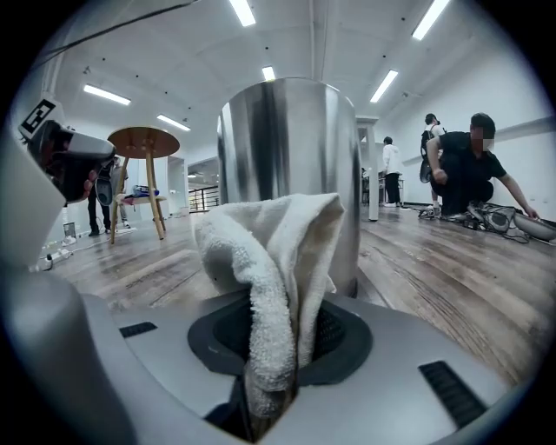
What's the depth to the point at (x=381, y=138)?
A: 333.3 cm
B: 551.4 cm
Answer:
A
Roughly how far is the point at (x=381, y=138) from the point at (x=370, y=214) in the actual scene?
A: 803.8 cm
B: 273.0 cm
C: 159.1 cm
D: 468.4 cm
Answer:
D
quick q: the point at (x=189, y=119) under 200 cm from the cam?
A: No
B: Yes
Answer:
A
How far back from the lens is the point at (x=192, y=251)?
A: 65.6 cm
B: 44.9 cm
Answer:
B
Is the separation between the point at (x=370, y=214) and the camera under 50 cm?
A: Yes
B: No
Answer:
B
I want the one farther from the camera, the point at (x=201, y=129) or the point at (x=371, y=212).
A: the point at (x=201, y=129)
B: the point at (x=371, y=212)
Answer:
A
